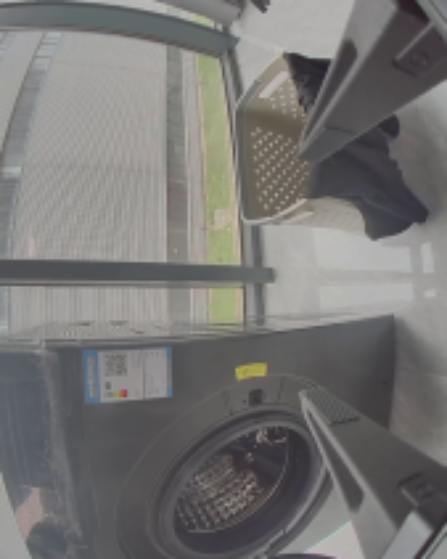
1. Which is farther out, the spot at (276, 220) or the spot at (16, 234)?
the spot at (16, 234)
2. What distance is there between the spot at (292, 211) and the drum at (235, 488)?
588 millimeters
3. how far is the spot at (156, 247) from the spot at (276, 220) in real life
585 millimeters
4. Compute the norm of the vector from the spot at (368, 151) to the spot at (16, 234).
1081 millimeters
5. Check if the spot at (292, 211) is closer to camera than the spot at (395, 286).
yep
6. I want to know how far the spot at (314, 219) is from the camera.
566 millimeters
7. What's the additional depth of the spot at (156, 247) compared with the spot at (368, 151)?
569 millimeters
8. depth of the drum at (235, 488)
432 millimeters
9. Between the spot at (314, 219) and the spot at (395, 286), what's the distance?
290 millimeters
